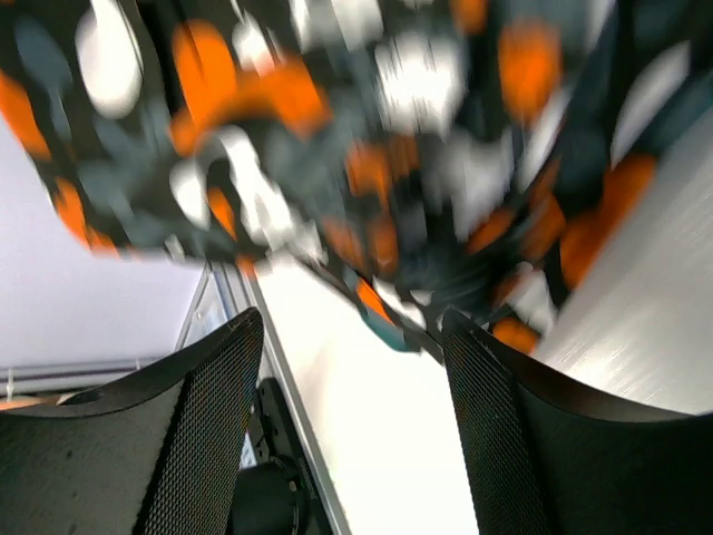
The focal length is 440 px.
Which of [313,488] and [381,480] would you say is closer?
[381,480]

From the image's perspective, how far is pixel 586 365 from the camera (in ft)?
0.59

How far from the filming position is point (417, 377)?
0.26 meters

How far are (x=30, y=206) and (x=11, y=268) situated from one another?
8.5cm

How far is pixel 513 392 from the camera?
0.08 metres

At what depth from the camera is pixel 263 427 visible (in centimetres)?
38.4

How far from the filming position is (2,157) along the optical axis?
37.9 cm

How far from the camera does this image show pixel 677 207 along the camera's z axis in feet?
0.51

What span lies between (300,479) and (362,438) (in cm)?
8.4

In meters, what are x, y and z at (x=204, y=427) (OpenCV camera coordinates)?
(-0.034, 0.035, 0.094)

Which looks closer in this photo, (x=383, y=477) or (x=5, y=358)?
(x=383, y=477)

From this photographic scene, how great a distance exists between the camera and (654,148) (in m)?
0.14

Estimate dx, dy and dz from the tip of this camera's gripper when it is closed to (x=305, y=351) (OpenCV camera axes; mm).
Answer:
(-41, 52, 214)

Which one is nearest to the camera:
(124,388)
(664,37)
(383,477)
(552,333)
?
(124,388)

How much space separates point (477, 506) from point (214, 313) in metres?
0.46

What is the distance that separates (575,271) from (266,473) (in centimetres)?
28.9

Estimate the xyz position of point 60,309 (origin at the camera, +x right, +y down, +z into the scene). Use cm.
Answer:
(-36.1, 5.1, 52.4)

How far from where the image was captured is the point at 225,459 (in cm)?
10.9

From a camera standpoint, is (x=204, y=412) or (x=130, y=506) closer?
(x=130, y=506)

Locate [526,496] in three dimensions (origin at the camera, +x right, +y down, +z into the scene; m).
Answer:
(0.030, 0.041, 0.077)

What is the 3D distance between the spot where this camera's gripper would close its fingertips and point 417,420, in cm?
13.6

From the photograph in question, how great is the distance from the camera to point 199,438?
0.301 feet

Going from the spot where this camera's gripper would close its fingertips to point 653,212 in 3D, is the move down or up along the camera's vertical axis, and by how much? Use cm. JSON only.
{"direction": "up", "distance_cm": 3.9}

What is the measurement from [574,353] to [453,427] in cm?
8.1

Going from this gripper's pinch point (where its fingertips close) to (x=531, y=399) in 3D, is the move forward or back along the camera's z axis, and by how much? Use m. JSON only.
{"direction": "back", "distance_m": 0.074}

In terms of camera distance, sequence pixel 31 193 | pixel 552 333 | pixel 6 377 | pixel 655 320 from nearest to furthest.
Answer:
1. pixel 655 320
2. pixel 552 333
3. pixel 31 193
4. pixel 6 377

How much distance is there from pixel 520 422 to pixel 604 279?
0.12 meters
